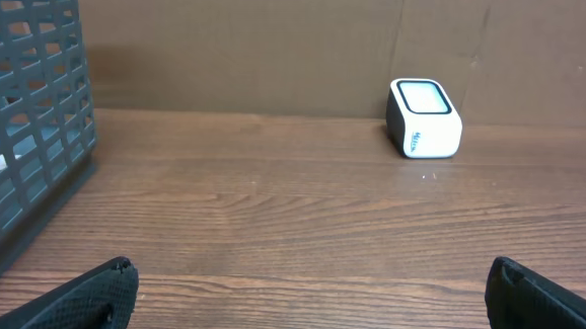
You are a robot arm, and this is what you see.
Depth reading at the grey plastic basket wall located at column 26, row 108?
The grey plastic basket wall located at column 26, row 108 lies at roughly 0.288 meters from the camera.
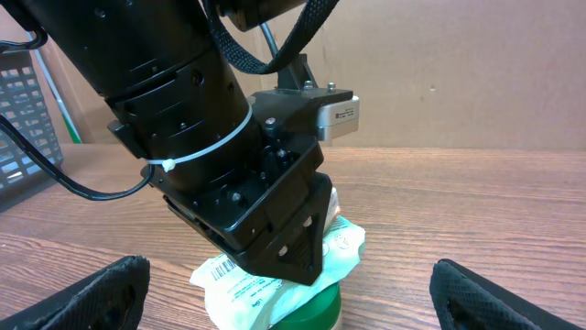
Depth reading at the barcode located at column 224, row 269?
The barcode located at column 224, row 269 lies at roughly 0.175 meters from the camera.
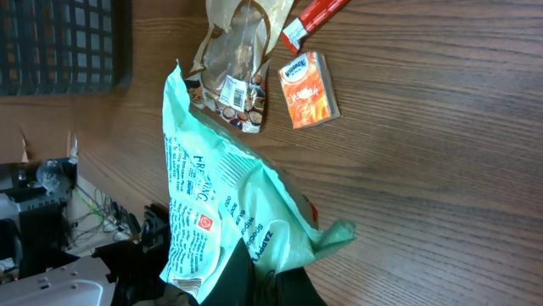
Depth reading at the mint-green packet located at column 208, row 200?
The mint-green packet located at column 208, row 200 lies at roughly 0.102 meters from the camera.
